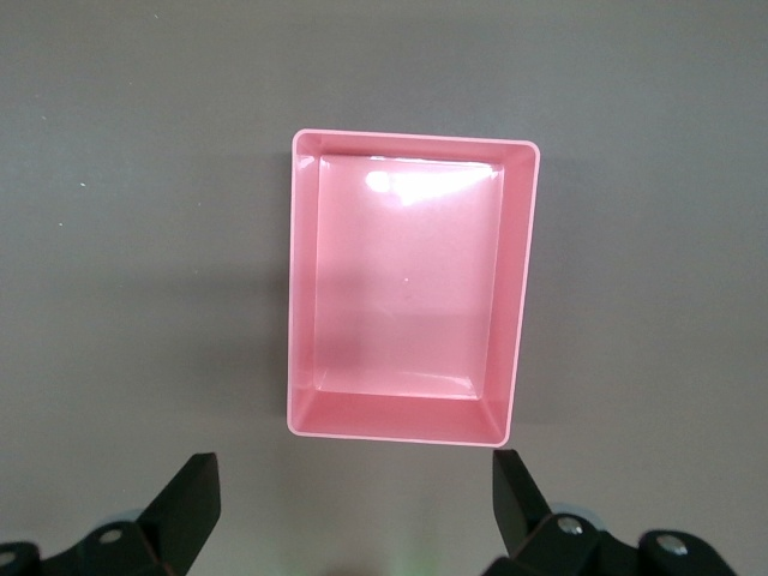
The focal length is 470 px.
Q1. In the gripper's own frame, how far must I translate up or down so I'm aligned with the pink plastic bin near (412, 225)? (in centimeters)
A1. Up by 9.1 cm

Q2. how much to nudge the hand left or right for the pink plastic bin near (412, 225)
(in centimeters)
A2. Right by 4.5 cm

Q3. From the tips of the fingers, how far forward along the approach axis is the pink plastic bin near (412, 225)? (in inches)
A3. 16.0 in

